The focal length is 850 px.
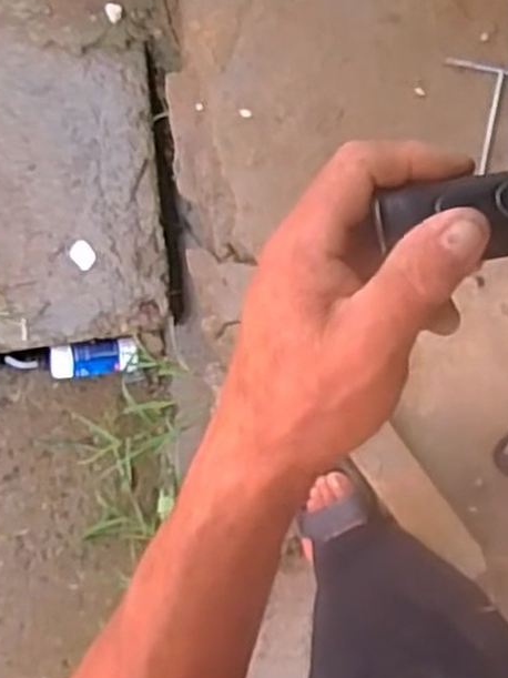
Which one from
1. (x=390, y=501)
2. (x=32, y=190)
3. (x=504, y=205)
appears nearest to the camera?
(x=504, y=205)

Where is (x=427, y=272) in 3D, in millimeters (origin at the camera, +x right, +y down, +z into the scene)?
(61, -23, 293)

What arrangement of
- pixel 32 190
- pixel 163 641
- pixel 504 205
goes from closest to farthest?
pixel 504 205
pixel 163 641
pixel 32 190

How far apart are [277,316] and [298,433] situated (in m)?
0.042

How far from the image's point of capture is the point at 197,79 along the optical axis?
1.381 metres

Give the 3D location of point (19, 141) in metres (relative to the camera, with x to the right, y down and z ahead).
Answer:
(-0.427, -0.362, 1.547)

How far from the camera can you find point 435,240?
0.960 ft

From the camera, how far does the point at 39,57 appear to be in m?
1.578

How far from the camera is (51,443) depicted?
5.693 ft

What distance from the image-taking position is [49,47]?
1572mm

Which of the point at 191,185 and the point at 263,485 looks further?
the point at 191,185

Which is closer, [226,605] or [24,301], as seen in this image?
[226,605]

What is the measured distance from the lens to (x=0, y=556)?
1.699 m

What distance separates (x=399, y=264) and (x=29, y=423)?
4.933ft

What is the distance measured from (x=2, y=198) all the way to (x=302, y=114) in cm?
60.8

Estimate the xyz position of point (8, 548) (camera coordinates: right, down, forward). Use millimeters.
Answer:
(-459, 387, 1704)

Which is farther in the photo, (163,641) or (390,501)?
(390,501)

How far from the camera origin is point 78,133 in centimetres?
156.3

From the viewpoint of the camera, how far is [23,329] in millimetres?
1621

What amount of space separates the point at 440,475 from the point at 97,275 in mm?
722

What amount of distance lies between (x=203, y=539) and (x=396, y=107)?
1.117m

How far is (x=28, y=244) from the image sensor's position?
160.4cm

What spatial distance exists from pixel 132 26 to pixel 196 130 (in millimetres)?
328
